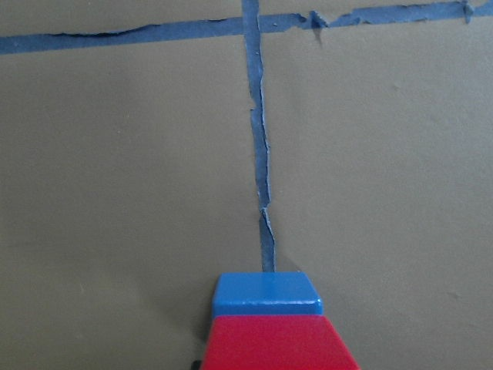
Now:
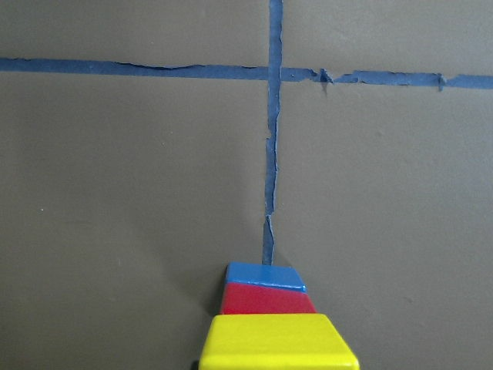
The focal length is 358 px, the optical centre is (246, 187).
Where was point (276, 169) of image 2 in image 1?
[267, 147]
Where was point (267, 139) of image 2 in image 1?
[251, 111]
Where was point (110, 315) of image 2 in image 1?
[79, 356]
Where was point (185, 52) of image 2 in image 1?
[132, 11]
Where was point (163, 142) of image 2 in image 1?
[118, 129]
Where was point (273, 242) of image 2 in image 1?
[273, 242]
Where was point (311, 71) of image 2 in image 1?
[298, 16]
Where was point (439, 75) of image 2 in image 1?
[464, 2]
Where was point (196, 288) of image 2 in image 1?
[182, 311]
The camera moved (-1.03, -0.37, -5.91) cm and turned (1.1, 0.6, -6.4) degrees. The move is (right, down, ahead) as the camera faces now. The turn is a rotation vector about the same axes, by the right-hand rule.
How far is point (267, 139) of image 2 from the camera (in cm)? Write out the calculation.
Same point in image 1: (251, 111)
Lens distortion: small
Corrected for the turn = (251, 111) rotated by (-1.1, -0.6, 6.4) degrees = (255, 119)
Disparity in y = 119 - 139 = -20 px
Pixels from centre = 119 - 187 = -68 px
Depth = (focal length * move down - pixels from centre * move ahead) / disparity = (358 * (-0.37) - (-68) * (-5.91)) / (-20) = (-132.46 - 401.88) / (-20) = -534.34 / (-20) = 26.7 cm
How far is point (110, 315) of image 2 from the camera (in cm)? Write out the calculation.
Same point in image 1: (79, 356)
Lens distortion: small
Corrected for the turn = (79, 356) rotated by (-1.1, -0.6, 6.4) degrees = (54, 345)
Disparity in x = 54 - 110 = -56 px
Pixels from centre = 54 - 246 = -192 px
Depth = (focal length * move right - pixels from centre * move ahead) / disparity = (358 * (-1.03) - (-192) * (-5.91)) / (-56) = (-368.74 - 1134.72) / (-56) = -1503.46 / (-56) = 26.8 cm
